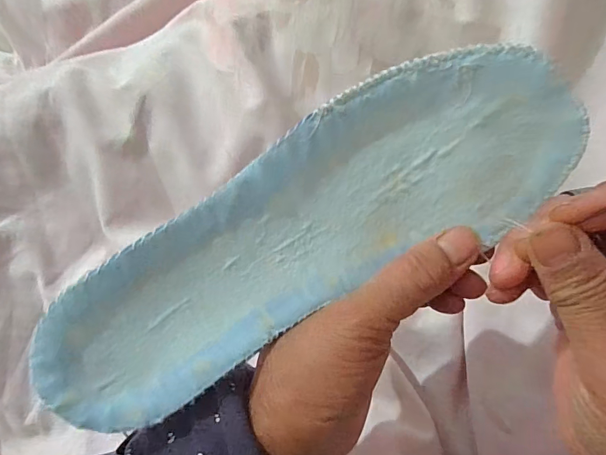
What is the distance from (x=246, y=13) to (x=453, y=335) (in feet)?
0.908

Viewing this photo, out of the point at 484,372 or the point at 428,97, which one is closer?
the point at 428,97

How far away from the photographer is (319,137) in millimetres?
162

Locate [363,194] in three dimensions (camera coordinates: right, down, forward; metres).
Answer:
(0.026, -0.013, 0.170)

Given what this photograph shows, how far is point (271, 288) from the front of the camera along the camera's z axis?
16.5 centimetres

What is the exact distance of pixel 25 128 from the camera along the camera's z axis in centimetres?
31.2

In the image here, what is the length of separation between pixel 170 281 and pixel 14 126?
23.6 centimetres

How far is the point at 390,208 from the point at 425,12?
18.8cm

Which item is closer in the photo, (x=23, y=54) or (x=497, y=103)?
(x=497, y=103)

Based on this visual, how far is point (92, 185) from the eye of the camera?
0.315m

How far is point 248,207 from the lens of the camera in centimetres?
16.4

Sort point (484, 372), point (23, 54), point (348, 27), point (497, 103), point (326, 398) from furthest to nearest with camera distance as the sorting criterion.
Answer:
point (23, 54)
point (348, 27)
point (484, 372)
point (497, 103)
point (326, 398)

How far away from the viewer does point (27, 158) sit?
0.315 meters

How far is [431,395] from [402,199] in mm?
160

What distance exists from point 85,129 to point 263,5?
16.1cm

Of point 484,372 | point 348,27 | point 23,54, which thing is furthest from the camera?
point 23,54

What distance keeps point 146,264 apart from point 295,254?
0.059m

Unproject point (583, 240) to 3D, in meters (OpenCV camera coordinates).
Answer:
(0.097, 0.005, 0.136)

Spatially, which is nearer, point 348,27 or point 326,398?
point 326,398

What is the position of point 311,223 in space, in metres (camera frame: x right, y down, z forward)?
(0.004, -0.001, 0.168)

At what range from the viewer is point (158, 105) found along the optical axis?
1.022 feet

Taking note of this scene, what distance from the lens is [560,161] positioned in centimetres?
16.7

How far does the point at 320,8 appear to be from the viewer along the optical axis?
29.6cm
